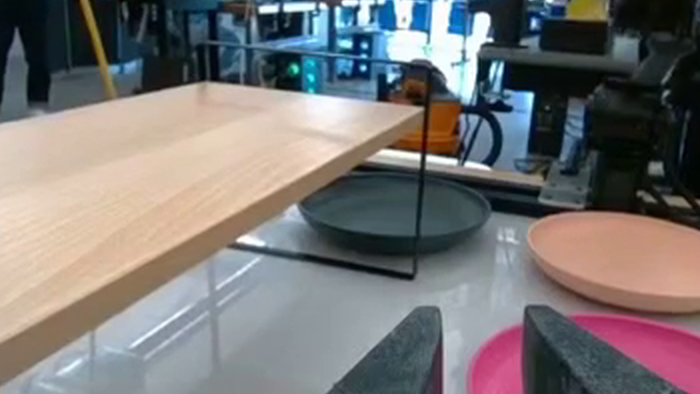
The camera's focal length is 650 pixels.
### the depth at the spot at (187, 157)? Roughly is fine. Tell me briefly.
The camera depth at the spot at (187, 157) is 0.35 m.

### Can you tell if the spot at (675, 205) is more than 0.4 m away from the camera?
Yes

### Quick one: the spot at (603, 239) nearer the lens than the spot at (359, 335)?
No

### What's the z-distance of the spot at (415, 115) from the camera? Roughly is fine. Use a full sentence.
Measured from the camera, the spot at (415, 115) is 0.47 m away.

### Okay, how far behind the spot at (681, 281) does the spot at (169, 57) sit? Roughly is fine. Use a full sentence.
Along the optical axis, the spot at (169, 57) is offset behind the spot at (681, 281) by 3.36 m.

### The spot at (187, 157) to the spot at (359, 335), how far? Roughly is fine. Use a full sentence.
From the spot at (187, 157) to the spot at (359, 335) it is 0.19 m.

